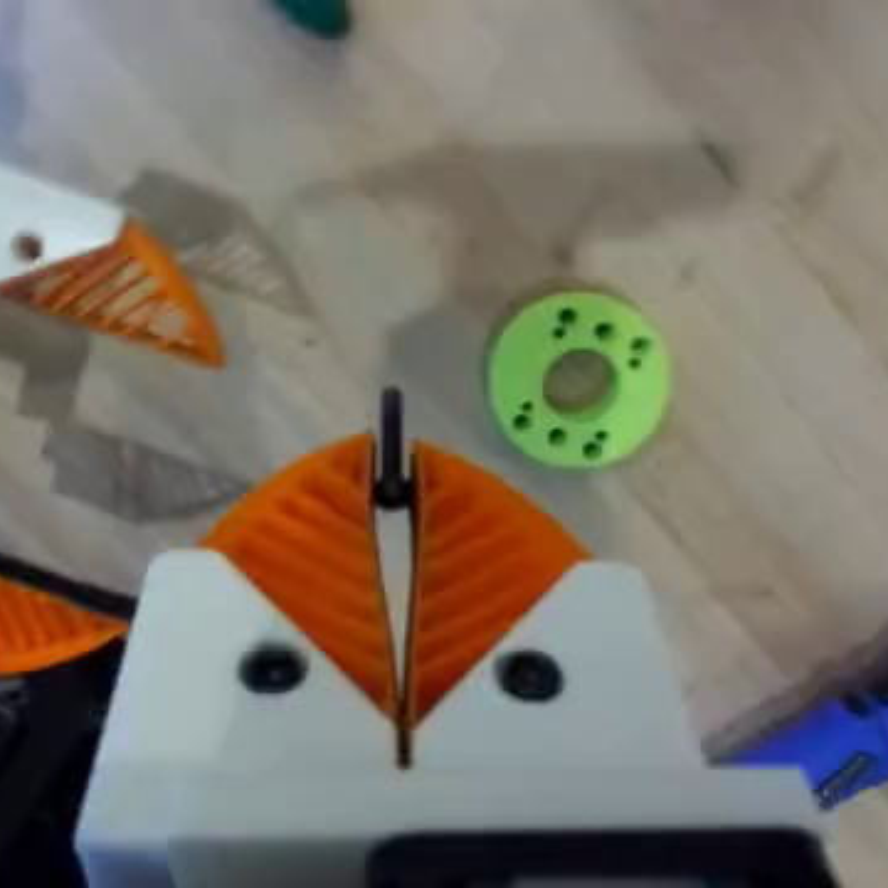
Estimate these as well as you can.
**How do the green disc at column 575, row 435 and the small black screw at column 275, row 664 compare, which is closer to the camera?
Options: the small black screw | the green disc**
the small black screw

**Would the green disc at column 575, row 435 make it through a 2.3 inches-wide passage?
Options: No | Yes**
No

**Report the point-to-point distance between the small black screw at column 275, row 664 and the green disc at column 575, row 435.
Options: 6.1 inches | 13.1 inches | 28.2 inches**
13.1 inches

